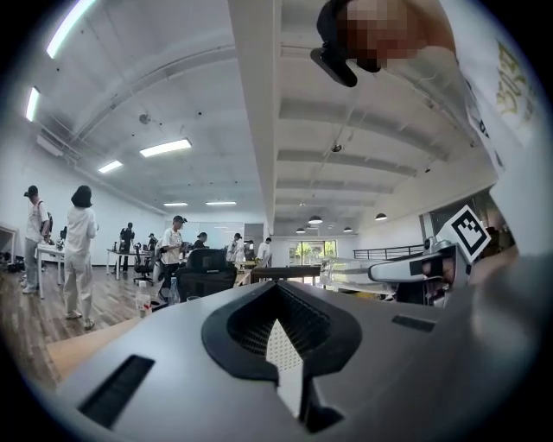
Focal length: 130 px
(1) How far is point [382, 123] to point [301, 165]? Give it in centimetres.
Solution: 241.5 centimetres
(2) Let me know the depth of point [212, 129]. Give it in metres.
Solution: 2.405 metres
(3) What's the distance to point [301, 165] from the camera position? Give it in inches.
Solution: 149.8 inches
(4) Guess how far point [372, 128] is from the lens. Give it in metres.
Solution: 2.041 metres
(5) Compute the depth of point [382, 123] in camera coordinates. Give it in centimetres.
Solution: 199.0 centimetres
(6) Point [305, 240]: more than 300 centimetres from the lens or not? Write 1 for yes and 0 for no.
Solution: 1
